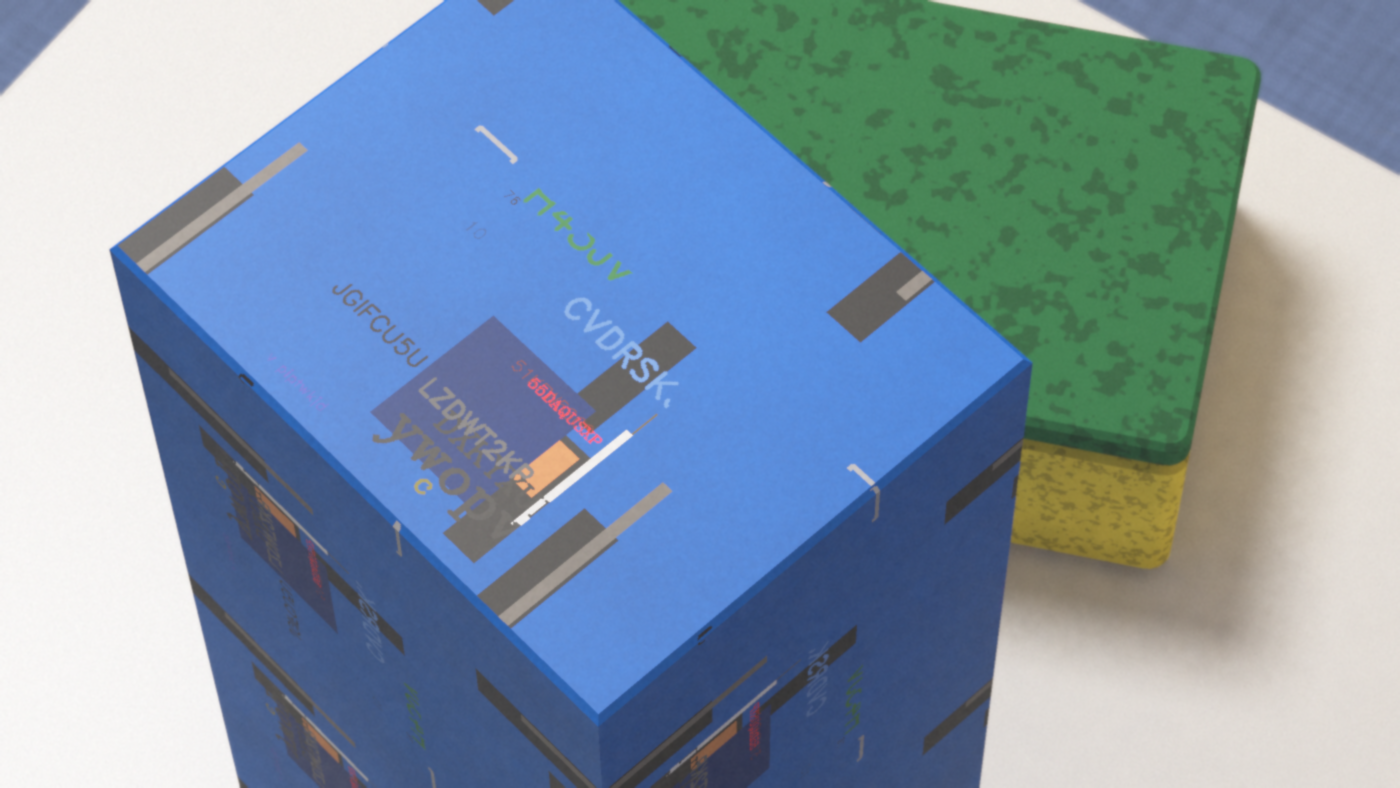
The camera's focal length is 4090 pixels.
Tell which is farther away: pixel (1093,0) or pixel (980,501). pixel (1093,0)
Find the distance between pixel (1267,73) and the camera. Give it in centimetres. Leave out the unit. 174.8
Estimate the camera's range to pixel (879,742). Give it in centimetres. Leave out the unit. 51.1
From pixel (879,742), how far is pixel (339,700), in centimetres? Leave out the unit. 6.8
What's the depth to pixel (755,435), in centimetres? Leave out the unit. 45.4
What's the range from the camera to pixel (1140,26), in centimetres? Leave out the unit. 176.1
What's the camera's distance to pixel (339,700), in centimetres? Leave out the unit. 51.6
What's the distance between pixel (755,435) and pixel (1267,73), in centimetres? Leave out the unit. 132.3
